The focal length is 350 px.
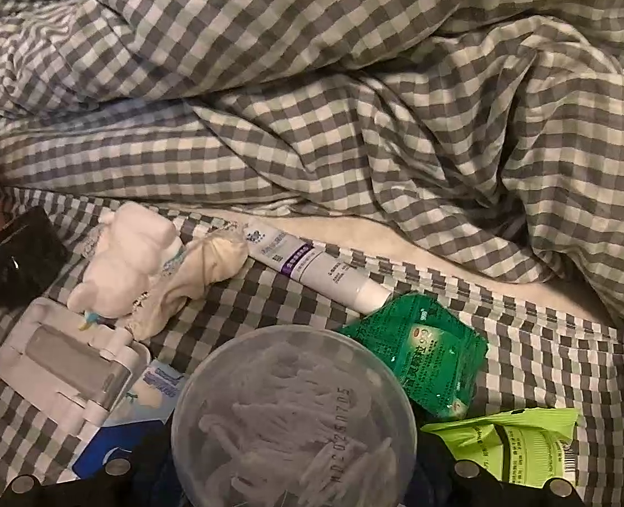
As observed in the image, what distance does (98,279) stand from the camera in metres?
0.151

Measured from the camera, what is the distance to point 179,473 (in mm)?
72

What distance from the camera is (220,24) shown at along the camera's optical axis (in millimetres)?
156

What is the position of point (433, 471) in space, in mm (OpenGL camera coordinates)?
(32, -54, -71)

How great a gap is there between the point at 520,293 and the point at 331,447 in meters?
0.211

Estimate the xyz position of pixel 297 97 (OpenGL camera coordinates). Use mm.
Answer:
(-8, 106, -218)

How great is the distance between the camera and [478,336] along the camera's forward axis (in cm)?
18.1

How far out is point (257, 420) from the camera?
7.9 cm

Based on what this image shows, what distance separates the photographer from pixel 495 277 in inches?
8.90

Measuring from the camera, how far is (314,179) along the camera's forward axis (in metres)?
0.242

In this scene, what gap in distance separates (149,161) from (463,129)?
216 mm

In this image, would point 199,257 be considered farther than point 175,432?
Yes

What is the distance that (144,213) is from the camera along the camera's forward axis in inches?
6.30

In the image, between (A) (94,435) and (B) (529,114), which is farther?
(B) (529,114)

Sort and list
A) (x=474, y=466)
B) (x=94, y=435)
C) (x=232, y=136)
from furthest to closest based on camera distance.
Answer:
(x=232, y=136) > (x=94, y=435) > (x=474, y=466)

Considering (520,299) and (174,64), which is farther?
(520,299)

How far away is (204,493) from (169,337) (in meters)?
0.122

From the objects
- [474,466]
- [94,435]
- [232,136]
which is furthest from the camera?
[232,136]

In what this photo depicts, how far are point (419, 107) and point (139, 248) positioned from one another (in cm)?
18.4

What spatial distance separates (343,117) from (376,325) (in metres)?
0.138

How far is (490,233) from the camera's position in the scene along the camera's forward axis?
227 mm

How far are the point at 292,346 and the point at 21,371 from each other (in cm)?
17.4

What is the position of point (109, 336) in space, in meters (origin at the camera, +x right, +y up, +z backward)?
(-0.110, -0.042, -0.160)
